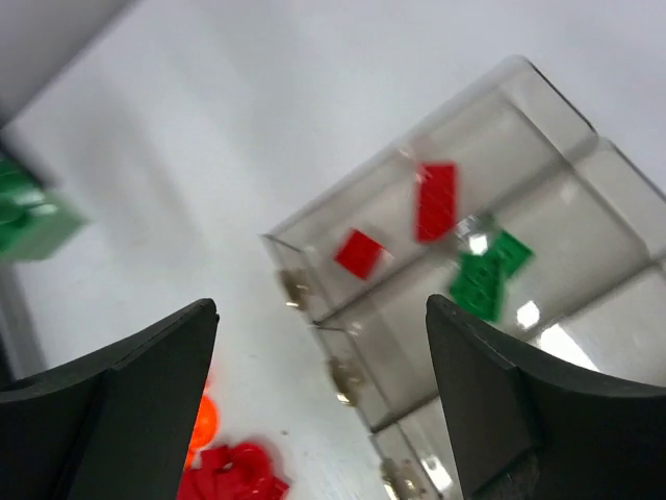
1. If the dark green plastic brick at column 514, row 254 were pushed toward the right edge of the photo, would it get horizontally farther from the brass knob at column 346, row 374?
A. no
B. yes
B
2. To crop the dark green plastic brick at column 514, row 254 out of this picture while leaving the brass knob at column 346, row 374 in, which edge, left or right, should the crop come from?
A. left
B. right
B
